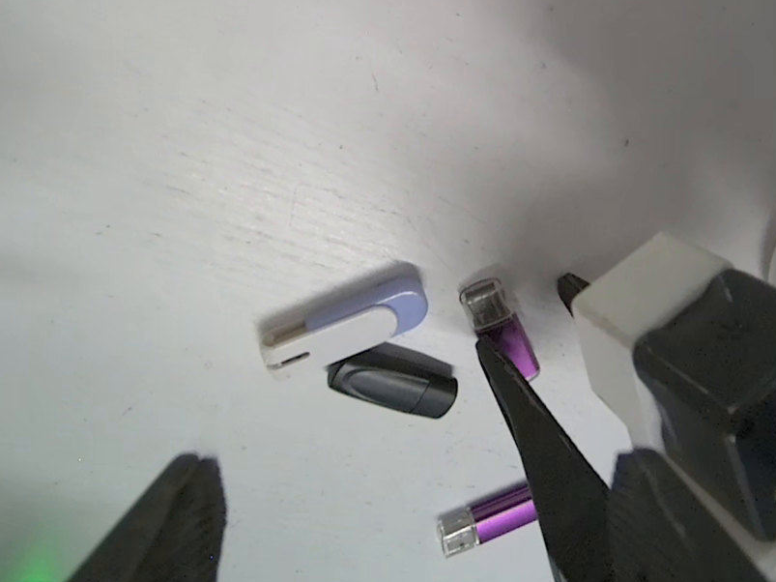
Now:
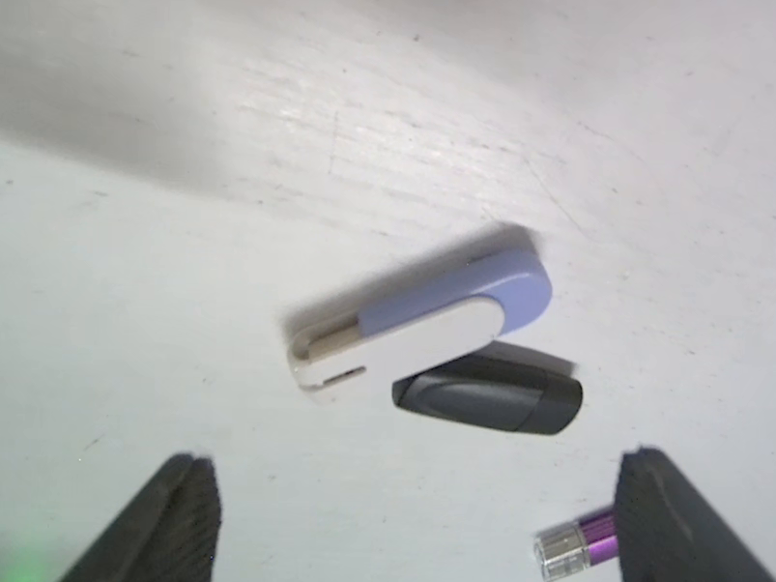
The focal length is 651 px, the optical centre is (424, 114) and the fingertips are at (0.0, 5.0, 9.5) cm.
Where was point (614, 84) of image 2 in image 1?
[458, 174]
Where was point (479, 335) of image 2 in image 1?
[381, 334]
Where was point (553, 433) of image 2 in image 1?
[437, 418]
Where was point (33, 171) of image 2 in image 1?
[121, 220]
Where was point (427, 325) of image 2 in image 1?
[347, 323]
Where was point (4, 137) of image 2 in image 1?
[108, 200]
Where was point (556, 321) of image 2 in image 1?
[431, 329]
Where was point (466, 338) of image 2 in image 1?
[372, 335]
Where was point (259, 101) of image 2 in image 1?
[251, 181]
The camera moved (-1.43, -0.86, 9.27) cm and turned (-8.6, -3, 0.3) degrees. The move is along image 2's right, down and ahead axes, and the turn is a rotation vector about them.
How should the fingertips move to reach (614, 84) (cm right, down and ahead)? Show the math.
In image 1: (458, 174)
Lens distortion: small
Without the rotation = (458, 174) rotated by (8.6, 3, -0.3) degrees = (492, 76)
Disparity in x = 492 - 614 = -122 px
Pixels from centre = 492 - 424 = 68 px
Depth = (focal length × move right - pixels from centre × move ahead) / disparity = (651 × (-1.43) - 68 × 9.27) / (-122) = (-930.93 - 630.36) / (-122) = -1561.29 / (-122) = 12.8 cm
Right of the camera = (x - centre x) × depth / focal length = (614 - 424) × 12.8 / 651 = 3.7 cm
Down from the camera = (y - centre y) × depth / focal length = (84 - 114) × 12.8 / 651 = -0.6 cm
From the fingertips = (right, down, depth) - fingertips = (3.7, -0.6, 12.8) - (0.0, 5.0, 9.5) = (3.7, -5.6, 3.3) cm
Between the fingers? no
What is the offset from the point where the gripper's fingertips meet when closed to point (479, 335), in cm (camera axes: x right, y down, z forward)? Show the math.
In image 1: (381, 334)
Lens distortion: small
Without the rotation = (381, 334) rotated by (8.6, 3, -0.3) degrees = (417, 229)
Disparity in y = 229 - 335 = -106 px
Pixels from centre = 229 - 114 = 115 px
Depth = (focal length × move down - pixels from centre × move ahead) / disparity = (651 × (-0.86) - 115 × 9.27) / (-106) = (-559.86 - 1066.05) / (-106) = -1625.91 / (-106) = 15.3 cm
Right of the camera ≈ 1.3 cm
Down from the camera ≈ 4.9 cm
From the fingertips = (right, down, depth) - fingertips = (1.3, 4.9, 15.3) - (0.0, 5.0, 9.5) = (1.3, -0.1, 5.8) cm
Between the fingers? no
